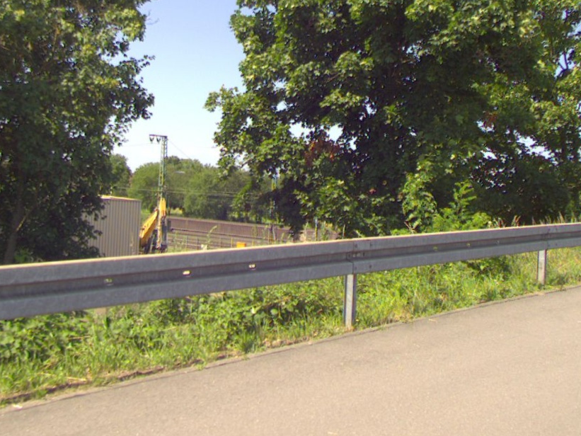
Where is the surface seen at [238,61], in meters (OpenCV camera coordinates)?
(-1.14, -3.27, 15.02)

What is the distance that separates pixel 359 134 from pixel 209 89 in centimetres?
374

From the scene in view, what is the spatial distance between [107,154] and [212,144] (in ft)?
28.5

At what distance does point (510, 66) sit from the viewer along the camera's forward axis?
15867mm

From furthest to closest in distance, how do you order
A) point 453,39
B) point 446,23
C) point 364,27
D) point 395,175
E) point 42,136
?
point 364,27 > point 395,175 > point 446,23 > point 453,39 > point 42,136

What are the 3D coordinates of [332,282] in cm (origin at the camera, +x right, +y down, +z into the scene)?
(42, 64, 759)

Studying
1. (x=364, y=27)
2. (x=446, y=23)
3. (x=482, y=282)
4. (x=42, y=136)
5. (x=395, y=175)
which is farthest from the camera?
(x=364, y=27)

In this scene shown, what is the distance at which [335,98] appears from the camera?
14.7m

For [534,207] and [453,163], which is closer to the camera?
[453,163]

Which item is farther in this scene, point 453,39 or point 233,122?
point 233,122

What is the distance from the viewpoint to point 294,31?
586 inches

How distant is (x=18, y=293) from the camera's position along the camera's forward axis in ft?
126

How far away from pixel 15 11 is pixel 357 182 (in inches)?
493

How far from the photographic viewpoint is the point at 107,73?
8.01m

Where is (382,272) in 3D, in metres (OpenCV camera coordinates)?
(1.01, 0.58, 8.17)

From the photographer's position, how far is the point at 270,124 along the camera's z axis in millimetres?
17074

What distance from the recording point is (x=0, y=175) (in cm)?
879

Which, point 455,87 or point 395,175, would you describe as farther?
point 455,87

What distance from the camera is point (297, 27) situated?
1505 cm

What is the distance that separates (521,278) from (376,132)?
311 inches

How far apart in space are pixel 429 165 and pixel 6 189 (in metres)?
8.54

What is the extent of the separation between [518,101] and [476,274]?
12831mm

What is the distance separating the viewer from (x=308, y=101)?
684 inches
